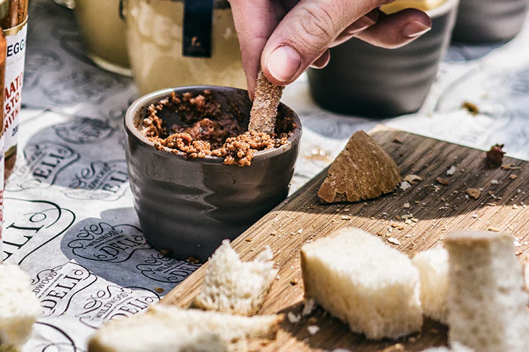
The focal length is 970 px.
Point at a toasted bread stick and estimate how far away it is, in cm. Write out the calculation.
Location: (264, 105)
Edge pixels: (261, 131), (262, 71)
Span in pixels = √((262 − 261)² + (131 − 71)²) = 60 px
True span ≈ 3.0 cm
Distance from the camera = focal length × true span / span in pixels = 970 × 3.0 / 60 = 48.5 cm
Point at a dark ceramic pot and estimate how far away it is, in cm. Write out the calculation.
Location: (203, 184)
Edge pixels: (134, 196), (293, 165)
Span in pixels = √((293 − 134)² + (196 − 165)²) = 162 px
True span ≈ 7.6 cm
Distance from the camera = focal length × true span / span in pixels = 970 × 7.6 / 162 = 45.5 cm
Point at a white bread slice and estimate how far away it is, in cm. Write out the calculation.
Location: (363, 284)
Edge pixels: (304, 245), (421, 324)
Span in pixels = √((421 − 304)² + (324 − 245)²) = 141 px
True span ≈ 5.8 cm
Distance from the camera = focal length × true span / span in pixels = 970 × 5.8 / 141 = 39.9 cm
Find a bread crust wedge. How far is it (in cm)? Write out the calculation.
Location: (360, 172)
Edge pixels: (318, 196), (389, 155)
Span in pixels = √((389 − 318)² + (196 − 155)²) = 82 px
True span ≈ 4.1 cm
Distance from the camera = focal length × true span / span in pixels = 970 × 4.1 / 82 = 48.5 cm
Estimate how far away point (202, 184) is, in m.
0.44
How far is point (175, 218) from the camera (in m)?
0.46
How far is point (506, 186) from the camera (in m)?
0.50
